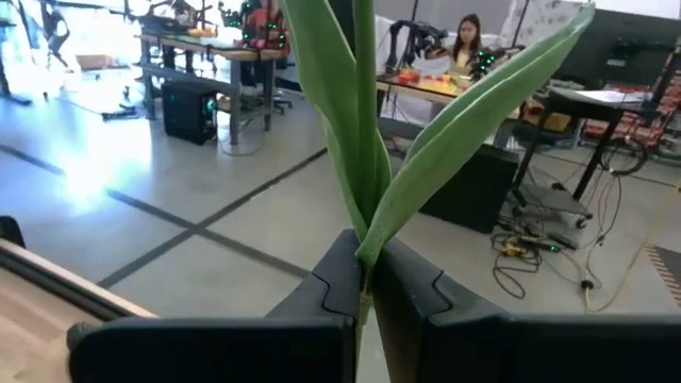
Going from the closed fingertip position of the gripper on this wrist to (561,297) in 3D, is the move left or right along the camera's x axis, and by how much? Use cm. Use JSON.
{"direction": "right", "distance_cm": 124.9}

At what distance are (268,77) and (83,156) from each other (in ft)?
5.802

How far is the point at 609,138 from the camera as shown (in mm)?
2506

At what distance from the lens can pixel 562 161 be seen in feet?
12.339

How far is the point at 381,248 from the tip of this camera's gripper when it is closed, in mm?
19

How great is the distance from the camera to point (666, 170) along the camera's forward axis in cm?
404.6

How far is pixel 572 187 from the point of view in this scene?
3.143 m

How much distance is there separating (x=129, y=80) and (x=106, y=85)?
11.41 inches

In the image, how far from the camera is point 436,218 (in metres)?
2.548

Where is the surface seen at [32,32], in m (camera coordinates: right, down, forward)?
(-3.555, -1.808, 3.982)

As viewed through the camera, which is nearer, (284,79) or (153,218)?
(153,218)

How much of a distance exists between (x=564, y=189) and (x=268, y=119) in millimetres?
2931

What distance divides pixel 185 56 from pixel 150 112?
0.689m

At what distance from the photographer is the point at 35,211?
79.69 inches

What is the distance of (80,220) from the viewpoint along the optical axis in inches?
78.89

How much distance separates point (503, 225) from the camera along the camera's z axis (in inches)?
100.18

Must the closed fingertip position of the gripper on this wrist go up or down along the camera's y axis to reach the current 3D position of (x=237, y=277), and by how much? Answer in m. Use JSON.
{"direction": "down", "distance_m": 0.435}

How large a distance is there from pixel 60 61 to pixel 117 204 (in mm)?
3049

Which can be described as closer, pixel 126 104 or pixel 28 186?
pixel 28 186

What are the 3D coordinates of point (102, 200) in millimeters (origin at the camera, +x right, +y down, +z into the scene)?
(-1516, 80, 2205)

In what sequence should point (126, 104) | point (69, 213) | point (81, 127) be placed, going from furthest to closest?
point (126, 104), point (81, 127), point (69, 213)

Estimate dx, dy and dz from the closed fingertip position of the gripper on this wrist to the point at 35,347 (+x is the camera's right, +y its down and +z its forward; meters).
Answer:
(-0.387, 0.180, 0.317)

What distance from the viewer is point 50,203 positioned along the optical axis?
2115 mm

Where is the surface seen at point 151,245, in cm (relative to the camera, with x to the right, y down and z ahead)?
(-102.8, 31.4, 189.2)

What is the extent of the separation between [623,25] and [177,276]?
3074mm

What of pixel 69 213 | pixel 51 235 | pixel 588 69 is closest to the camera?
pixel 51 235
